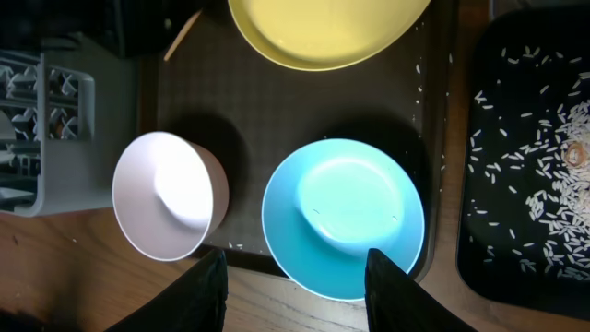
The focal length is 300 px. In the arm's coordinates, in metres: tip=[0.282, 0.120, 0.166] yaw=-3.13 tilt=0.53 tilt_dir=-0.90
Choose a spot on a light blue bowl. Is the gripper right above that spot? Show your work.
Light blue bowl: at (343, 204)
Where the gripper would land: (361, 203)
Offset right in the picture ≈ -0.015 m
Offset up in the picture ≈ -0.002 m
Picture right, in the arm's axes = (cos(yaw), sin(yaw)) = (cos(-3.13), sin(-3.13)) = (-1.000, -0.012)
Picture up, in the arm's axes = (-sin(yaw), cos(yaw)) = (0.012, -1.000)
Move = offset right × picture right + offset up × picture up = -0.015 × (-1.000, -0.012) + (-0.002) × (0.012, -1.000) = (0.015, 0.002) m
Target = tip + move = (0.282, 0.120) + (0.015, 0.002) = (0.297, 0.122) m
Length of the move = √(0.015² + 0.002²) = 0.015 m
Lined up (within 0.02 m)? 0.015 < 0.02, so yes
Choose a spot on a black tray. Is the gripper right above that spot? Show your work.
Black tray: at (251, 107)
Where the gripper would land: (361, 203)
Offset right in the picture ≈ -0.106 m
Offset up in the picture ≈ 0.087 m
Picture right, in the arm's axes = (cos(yaw), sin(yaw)) = (cos(-3.13), sin(-3.13)) = (-1.000, -0.012)
Picture up, in the arm's axes = (-sin(yaw), cos(yaw)) = (0.012, -1.000)
Move = offset right × picture right + offset up × picture up = -0.106 × (-1.000, -0.012) + 0.087 × (0.012, -1.000) = (0.107, -0.086) m
Target = tip + move = (0.282, 0.120) + (0.107, -0.086) = (0.389, 0.034) m
Length of the move = √(0.107² + (-0.086)²) = 0.137 m
Lined up (within 0.02 m)? 0.137 ≥ 0.02, so no
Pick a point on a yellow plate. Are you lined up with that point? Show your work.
Yellow plate: at (312, 35)
Where the gripper would land: (361, 203)
Offset right in the picture ≈ -0.043 m
Offset up in the picture ≈ 0.148 m
Picture right, in the arm's axes = (cos(yaw), sin(yaw)) = (cos(-3.13), sin(-3.13)) = (-1.000, -0.012)
Picture up, in the arm's axes = (-sin(yaw), cos(yaw)) = (0.012, -1.000)
Move = offset right × picture right + offset up × picture up = -0.043 × (-1.000, -0.012) + 0.148 × (0.012, -1.000) = (0.045, -0.147) m
Target = tip + move = (0.282, 0.120) + (0.045, -0.147) = (0.327, -0.027) m
Length of the move = √(0.045² + (-0.147)²) = 0.154 m
Lined up (within 0.02 m)? 0.154 ≥ 0.02, so no
